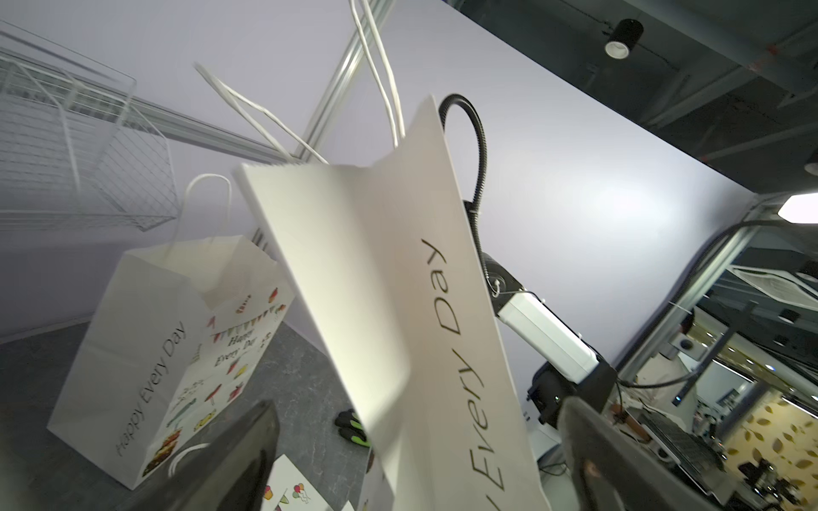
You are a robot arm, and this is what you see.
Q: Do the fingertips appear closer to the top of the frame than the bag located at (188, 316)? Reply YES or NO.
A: NO
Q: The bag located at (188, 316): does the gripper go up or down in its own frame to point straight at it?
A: down
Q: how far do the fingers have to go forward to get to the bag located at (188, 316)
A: 8.6 inches
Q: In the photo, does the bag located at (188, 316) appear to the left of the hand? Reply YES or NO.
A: YES
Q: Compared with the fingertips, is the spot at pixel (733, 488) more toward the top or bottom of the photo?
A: bottom
